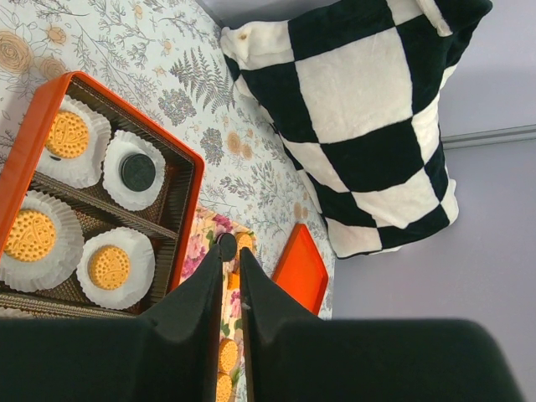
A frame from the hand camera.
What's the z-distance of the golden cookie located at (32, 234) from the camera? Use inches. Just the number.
13.1

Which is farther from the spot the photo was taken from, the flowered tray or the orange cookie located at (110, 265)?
flowered tray

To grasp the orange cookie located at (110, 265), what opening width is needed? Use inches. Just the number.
1.9

